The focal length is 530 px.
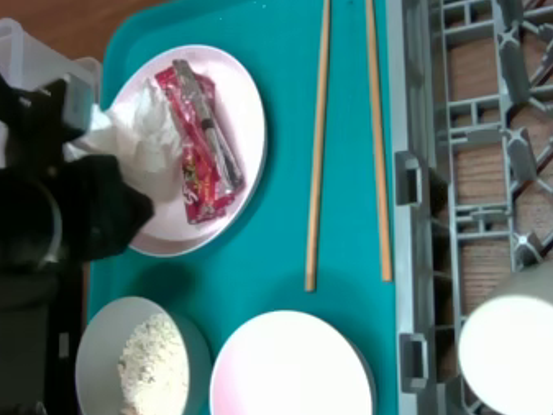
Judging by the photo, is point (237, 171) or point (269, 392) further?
point (237, 171)

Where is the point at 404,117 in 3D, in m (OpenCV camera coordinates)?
(0.068, -0.047, 0.282)

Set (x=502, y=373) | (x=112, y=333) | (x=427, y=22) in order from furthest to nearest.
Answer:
(x=112, y=333) > (x=427, y=22) > (x=502, y=373)

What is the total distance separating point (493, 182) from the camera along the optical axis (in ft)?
1.130

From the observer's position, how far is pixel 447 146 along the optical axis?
344 mm

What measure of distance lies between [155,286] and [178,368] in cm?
8.1

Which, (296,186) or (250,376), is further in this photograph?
(296,186)

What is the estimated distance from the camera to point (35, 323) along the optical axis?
0.542 meters

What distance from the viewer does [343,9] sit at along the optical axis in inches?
16.76

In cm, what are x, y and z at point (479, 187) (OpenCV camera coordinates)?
(13.5, -1.3, 34.8)

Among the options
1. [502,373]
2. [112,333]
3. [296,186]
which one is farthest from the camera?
[112,333]

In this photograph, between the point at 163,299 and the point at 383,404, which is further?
the point at 163,299

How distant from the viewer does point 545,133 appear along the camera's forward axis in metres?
0.333

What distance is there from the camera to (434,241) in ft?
1.091

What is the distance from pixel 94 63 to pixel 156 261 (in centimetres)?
22.1

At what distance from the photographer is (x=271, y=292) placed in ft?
1.359

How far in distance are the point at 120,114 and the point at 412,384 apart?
366mm

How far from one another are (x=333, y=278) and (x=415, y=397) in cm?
14.5

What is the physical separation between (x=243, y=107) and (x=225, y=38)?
76mm

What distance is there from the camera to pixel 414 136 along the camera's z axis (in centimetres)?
30.7

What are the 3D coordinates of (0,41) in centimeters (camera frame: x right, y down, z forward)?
(-24.9, -14.9, 49.7)

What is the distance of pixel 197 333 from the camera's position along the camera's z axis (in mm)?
421

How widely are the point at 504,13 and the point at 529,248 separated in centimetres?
15.2
